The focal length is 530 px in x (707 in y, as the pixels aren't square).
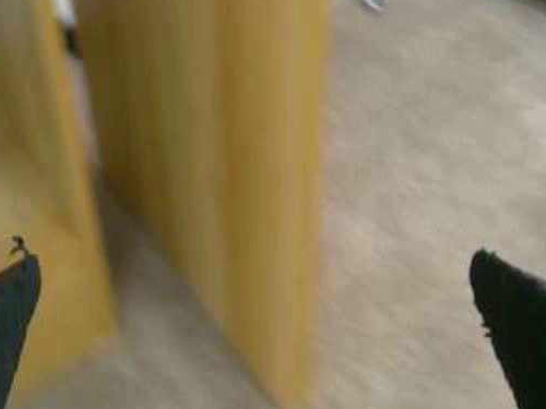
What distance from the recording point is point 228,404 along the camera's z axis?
0.453 metres

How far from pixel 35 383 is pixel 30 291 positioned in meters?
0.409

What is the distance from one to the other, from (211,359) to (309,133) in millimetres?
218

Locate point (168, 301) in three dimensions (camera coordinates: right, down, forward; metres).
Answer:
(-0.108, 0.075, 0.531)

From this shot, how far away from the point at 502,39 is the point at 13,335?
3.067 feet

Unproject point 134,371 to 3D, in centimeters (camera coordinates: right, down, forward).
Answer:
(-13.0, 11.8, 47.6)

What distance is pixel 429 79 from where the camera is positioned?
32.68 inches

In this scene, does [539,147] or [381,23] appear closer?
[539,147]

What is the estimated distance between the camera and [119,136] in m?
0.572

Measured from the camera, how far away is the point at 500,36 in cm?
92.0

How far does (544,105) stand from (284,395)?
537 mm

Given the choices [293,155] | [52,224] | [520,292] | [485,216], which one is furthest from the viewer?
[485,216]

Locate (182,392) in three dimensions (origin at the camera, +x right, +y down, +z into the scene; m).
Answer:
(-0.081, 0.127, 0.460)

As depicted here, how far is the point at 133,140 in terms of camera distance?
0.541m

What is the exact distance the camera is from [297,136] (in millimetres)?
334

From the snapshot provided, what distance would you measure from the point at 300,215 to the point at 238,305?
0.119 meters

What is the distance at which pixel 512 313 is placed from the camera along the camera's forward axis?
0.116 metres

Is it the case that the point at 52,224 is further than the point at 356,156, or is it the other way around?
the point at 356,156

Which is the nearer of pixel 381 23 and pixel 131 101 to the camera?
pixel 131 101

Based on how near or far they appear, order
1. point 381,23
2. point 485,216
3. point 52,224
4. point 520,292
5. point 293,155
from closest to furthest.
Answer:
point 520,292 → point 293,155 → point 52,224 → point 485,216 → point 381,23

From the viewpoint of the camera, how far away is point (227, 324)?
48.4 centimetres

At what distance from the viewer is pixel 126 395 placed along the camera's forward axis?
1.504 feet

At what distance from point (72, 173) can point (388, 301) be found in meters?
0.314
